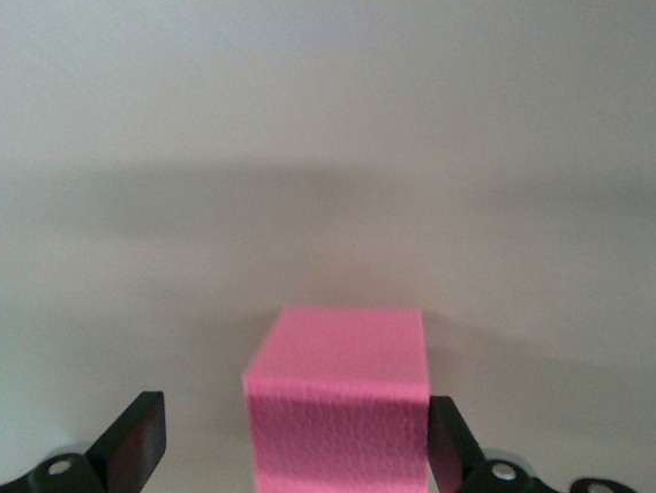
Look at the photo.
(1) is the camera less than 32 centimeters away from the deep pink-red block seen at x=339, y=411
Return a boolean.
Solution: True
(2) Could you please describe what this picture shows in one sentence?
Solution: A pink block with a textured surface sits between two black gripper fingers, in front of a plain, pale grey background with soft shadows.
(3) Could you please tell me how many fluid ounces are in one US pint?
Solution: 16 US fluid ounces
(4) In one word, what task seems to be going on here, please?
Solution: Grasping
